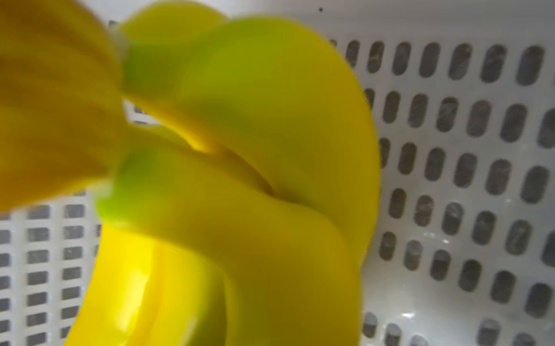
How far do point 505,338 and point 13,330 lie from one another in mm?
196

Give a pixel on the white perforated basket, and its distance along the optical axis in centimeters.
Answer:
(550, 156), 8.8 centimeters

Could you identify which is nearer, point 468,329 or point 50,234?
point 468,329

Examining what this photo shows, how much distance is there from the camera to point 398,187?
113 millimetres

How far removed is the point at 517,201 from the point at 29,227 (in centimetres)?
18.9

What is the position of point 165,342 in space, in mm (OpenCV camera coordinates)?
(-30, 44, 88)

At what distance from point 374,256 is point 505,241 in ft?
0.14

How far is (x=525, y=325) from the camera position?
0.299 ft

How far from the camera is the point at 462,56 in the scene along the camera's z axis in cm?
10.0

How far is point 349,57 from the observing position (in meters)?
0.12

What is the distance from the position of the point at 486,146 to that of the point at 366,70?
0.05 m

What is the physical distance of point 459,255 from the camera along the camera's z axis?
10.2cm

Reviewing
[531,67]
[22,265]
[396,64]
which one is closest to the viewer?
[531,67]

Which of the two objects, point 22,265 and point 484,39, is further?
point 22,265

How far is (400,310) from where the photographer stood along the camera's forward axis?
11.3 centimetres

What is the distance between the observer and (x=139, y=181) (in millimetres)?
63

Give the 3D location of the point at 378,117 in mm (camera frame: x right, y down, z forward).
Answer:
(37, -19, 116)

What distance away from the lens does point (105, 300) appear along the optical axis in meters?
0.10
